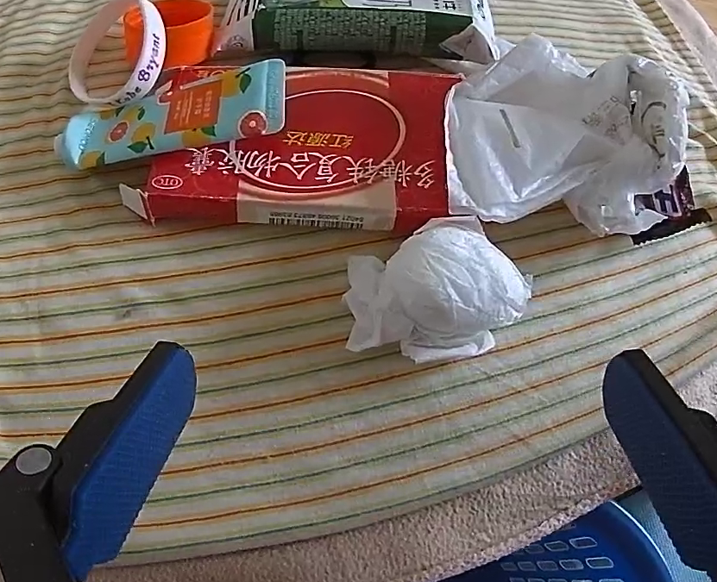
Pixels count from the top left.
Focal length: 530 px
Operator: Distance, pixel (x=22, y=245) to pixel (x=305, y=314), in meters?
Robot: 0.123 m
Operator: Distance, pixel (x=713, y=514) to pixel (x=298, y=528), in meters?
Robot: 0.132 m
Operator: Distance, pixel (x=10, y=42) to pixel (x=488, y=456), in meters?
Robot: 0.319 m
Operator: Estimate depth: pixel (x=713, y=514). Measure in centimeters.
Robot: 6.4 cm
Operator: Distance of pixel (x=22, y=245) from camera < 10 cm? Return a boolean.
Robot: false
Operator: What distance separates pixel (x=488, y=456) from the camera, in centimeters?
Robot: 18.4 cm
